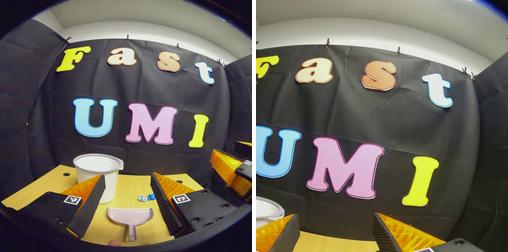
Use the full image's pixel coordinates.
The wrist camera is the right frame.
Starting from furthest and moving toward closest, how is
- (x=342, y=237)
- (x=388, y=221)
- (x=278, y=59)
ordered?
(x=278, y=59)
(x=342, y=237)
(x=388, y=221)

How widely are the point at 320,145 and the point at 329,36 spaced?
3.324ft

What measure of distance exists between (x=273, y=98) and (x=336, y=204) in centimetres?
74.7

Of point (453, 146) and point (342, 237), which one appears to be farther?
point (453, 146)

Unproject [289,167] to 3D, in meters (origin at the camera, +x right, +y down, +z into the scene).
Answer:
(-0.441, 0.223, 0.624)

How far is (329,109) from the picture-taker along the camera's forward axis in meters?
0.771

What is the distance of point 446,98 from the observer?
3.220 feet

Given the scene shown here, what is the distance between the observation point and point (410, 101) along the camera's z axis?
2.946 feet

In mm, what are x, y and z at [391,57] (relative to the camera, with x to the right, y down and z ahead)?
(102, -561, 1028)

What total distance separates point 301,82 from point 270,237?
92.3cm

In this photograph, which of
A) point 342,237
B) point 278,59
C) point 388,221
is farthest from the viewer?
point 278,59

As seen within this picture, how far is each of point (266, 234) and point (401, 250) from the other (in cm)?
9.7

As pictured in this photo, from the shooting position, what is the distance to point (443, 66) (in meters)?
1.118

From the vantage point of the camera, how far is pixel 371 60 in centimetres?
97.5

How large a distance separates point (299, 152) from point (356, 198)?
38.1cm

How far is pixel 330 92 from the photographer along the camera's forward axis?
31.83 inches

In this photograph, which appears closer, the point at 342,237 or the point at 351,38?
the point at 342,237

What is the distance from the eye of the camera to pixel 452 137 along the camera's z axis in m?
0.881

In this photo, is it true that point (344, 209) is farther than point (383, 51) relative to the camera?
No

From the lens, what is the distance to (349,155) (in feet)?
2.318

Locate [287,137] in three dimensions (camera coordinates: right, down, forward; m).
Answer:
(-0.465, 0.057, 0.666)

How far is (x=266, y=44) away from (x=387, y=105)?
118.6 centimetres

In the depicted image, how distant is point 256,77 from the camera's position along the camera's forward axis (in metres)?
0.729
